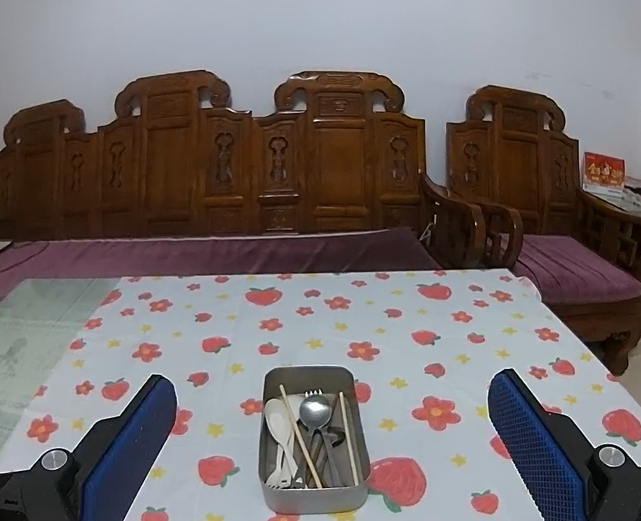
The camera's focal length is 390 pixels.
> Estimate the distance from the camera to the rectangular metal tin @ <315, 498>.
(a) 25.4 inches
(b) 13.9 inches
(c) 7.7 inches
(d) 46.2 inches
(b)
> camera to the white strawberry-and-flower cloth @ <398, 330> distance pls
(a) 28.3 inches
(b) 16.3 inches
(a)
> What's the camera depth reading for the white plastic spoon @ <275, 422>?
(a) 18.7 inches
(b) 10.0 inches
(a)
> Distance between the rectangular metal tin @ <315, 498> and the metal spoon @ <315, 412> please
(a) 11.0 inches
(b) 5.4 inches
(b)
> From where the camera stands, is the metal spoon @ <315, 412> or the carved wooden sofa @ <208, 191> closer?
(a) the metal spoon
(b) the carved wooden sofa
(a)
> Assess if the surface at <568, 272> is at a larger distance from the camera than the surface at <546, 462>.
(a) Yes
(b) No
(a)
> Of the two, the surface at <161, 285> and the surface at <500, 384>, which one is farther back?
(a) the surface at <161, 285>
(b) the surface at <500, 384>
(a)
